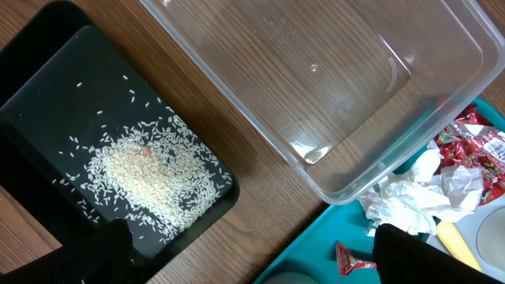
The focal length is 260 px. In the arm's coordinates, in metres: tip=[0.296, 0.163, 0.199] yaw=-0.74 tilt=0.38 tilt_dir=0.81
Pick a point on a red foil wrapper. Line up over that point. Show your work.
Red foil wrapper: at (470, 141)
Where the gripper would land: (250, 158)
Offset right in the picture ≈ 0.226 m
Offset up in the picture ≈ 0.025 m
Picture right, in the arm's axes = (cos(yaw), sin(yaw)) = (cos(-0.74), sin(-0.74)) = (0.738, -0.674)
Picture up, in the arm's axes = (-sin(yaw), cos(yaw)) = (0.674, 0.738)
Move = offset right * picture right + offset up * picture up = 0.226 * (0.738, -0.674) + 0.025 * (0.674, 0.738) = (0.184, -0.134) m
Goal = tip + move = (0.296, 0.163) + (0.184, -0.134) = (0.480, 0.029) m
Distance to move = sqrt(0.184^2 + (-0.134)^2) = 0.228 m
Lined up already (within 0.02 m)? 0.228 >= 0.02, so no
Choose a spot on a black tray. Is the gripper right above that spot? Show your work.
Black tray: at (60, 54)
Where the gripper would land: (250, 158)
Offset right in the picture ≈ -0.216 m
Offset up in the picture ≈ 0.117 m
Picture right, in the arm's axes = (cos(yaw), sin(yaw)) = (cos(-0.74), sin(-0.74)) = (0.738, -0.674)
Picture up, in the arm's axes = (-sin(yaw), cos(yaw)) = (0.674, 0.738)
Move = offset right * picture right + offset up * picture up = -0.216 * (0.738, -0.674) + 0.117 * (0.674, 0.738) = (-0.081, 0.232) m
Goal = tip + move = (0.296, 0.163) + (-0.081, 0.232) = (0.215, 0.395) m
Distance to move = sqrt((-0.081)^2 + 0.232^2) = 0.246 m
Lined up (within 0.02 m)? 0.246 >= 0.02, so no
